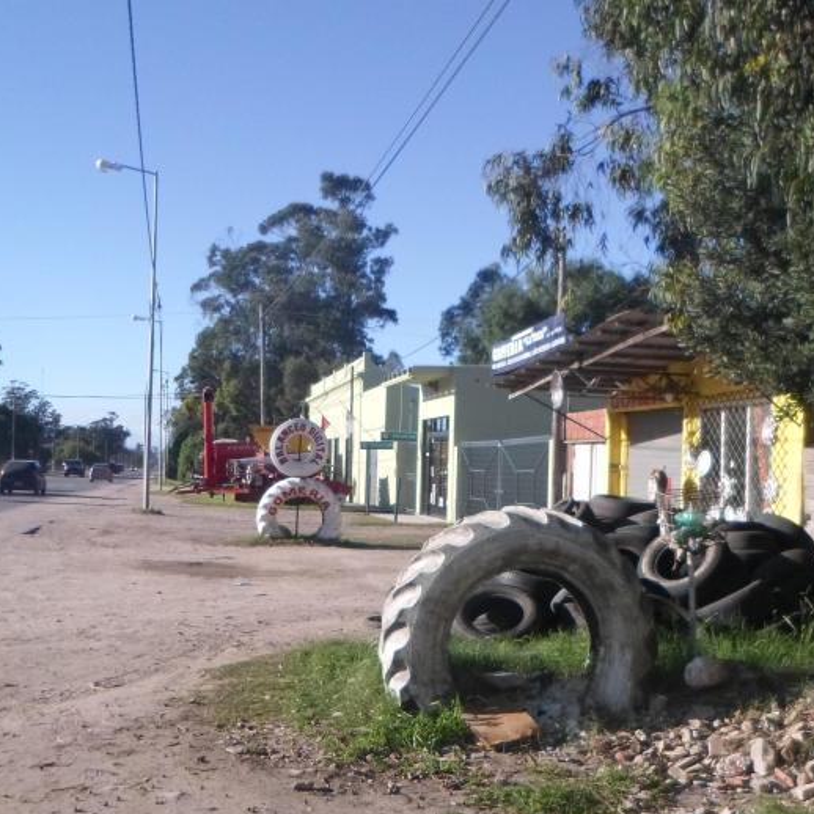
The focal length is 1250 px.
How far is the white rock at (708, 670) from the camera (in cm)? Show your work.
Edge pixels: (683, 672), (733, 672)
True size ≈ 27.8 cm
Size in the image = 733 − 683 = 50 px
Depth = focal length × true size ÷ size in the image = 1250 × 27.8 ÷ 50 = 695.0 cm
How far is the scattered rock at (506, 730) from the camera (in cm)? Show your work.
Edge pixels: (468, 728), (539, 726)
True size ≈ 36.6 cm
Size in the image = √((539 − 468)² + (728 − 726)²) = 71 px
Depth = focal length × true size ÷ size in the image = 1250 × 36.6 ÷ 71 = 644.4 cm
